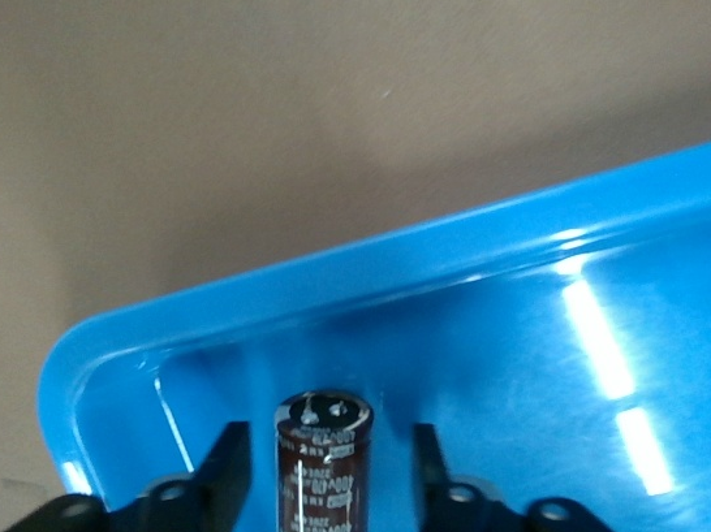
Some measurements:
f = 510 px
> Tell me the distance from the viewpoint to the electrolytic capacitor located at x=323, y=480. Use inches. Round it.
5 inches
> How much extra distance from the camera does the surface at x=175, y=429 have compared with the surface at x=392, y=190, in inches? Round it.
1 inch
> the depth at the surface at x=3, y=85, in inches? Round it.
7 inches
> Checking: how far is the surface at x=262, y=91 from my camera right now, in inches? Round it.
6 inches
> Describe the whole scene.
A blue plastic tray with a rounded corner sits on a plain brownish surface, with bright light reflecting off its right side. A dark cylindrical capacitor with pale printing is in the tray at the bottom of the view, between two black gripper fingers.
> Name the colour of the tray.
The tray is bright blue.
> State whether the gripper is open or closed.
The gripper is open.
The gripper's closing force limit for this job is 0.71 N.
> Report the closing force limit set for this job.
0.71 N
